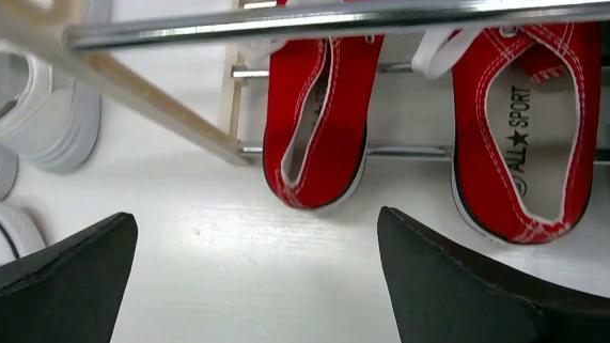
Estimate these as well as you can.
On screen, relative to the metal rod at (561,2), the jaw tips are lower.
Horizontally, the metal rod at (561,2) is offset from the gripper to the right.
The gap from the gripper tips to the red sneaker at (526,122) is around 0.17 m.
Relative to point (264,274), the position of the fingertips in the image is higher.
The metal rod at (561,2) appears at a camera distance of 0.10 m.
